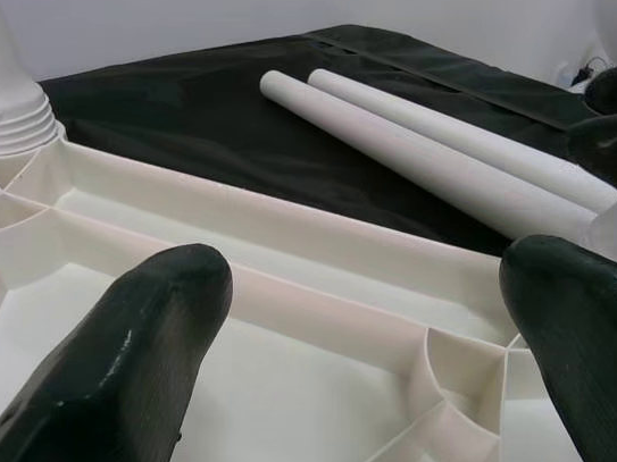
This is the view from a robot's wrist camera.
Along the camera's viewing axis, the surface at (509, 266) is 9.2 centimeters out.
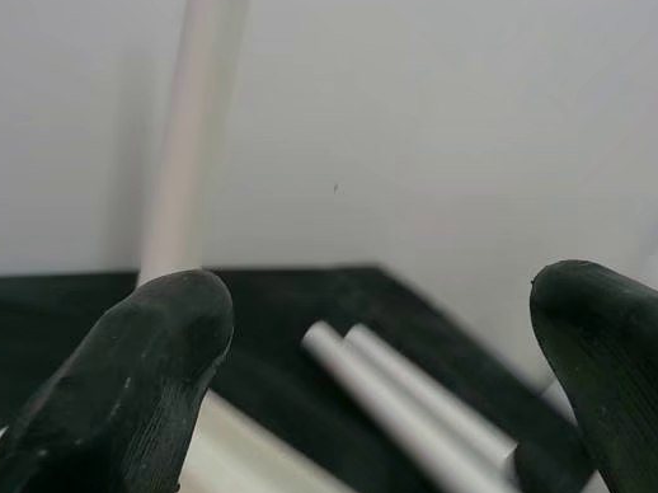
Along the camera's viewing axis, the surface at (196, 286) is 8.8 centimeters out.
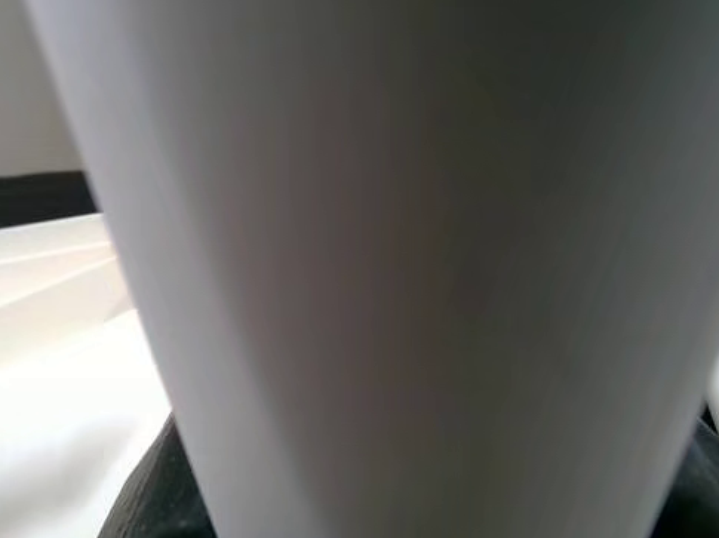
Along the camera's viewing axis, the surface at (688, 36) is 4.6 centimeters out.
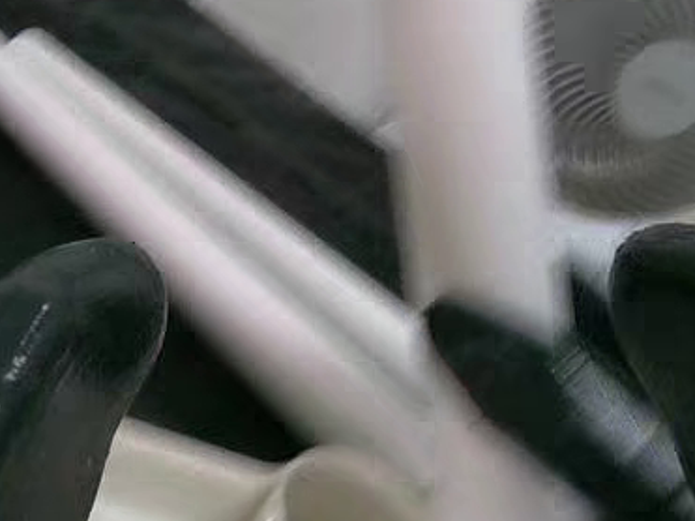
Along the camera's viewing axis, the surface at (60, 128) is 36.2 centimeters out.
